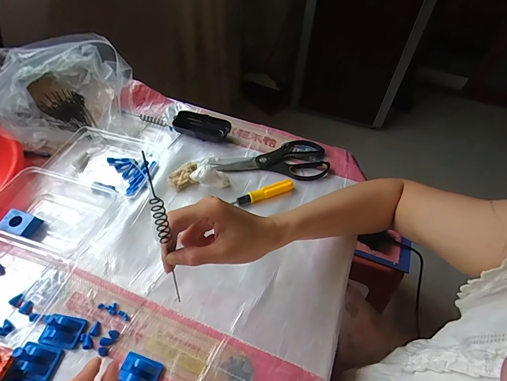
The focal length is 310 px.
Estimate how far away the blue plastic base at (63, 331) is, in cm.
36.8
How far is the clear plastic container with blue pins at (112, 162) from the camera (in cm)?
55.0
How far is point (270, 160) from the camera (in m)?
0.572
